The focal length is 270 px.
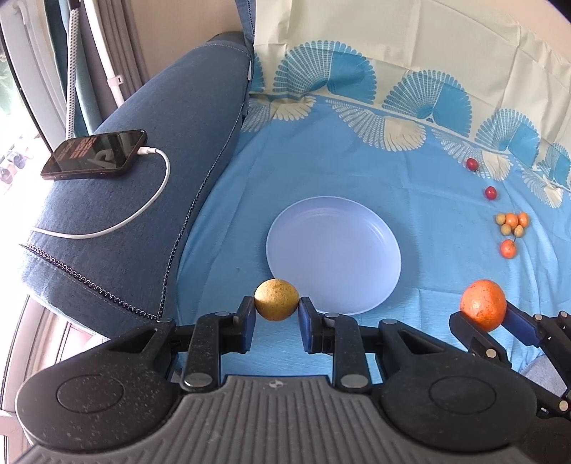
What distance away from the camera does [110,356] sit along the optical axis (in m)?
0.06

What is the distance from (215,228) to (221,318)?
1.083 feet

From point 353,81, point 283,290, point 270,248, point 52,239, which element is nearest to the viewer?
point 283,290

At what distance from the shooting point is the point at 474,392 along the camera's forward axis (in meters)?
0.04

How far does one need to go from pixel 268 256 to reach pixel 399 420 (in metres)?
0.32

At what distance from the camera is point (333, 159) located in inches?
20.06

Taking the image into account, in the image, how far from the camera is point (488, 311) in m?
0.13

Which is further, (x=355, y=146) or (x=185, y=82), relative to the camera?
(x=355, y=146)

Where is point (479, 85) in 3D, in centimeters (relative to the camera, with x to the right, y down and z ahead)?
(54.9, -42.0, 47.2)

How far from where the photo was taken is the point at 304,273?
14.51 inches

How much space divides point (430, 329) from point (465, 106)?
24.16 inches

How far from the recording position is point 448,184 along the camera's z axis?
491mm

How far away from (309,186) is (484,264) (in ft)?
1.22

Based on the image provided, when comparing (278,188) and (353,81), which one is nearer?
(278,188)

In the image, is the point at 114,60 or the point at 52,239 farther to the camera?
the point at 114,60

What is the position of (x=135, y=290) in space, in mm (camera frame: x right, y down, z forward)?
(-157, 56, 258)

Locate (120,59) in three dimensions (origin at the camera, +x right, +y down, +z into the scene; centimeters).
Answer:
(-53.5, -61.0, 62.6)

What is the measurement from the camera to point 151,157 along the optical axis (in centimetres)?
29.0

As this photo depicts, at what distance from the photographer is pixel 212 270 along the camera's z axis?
37.4cm

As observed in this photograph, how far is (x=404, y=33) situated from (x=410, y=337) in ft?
2.27

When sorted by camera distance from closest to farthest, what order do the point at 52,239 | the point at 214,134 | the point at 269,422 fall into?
the point at 269,422, the point at 52,239, the point at 214,134

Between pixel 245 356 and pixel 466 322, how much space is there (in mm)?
259

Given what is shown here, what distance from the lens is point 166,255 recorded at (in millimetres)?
329
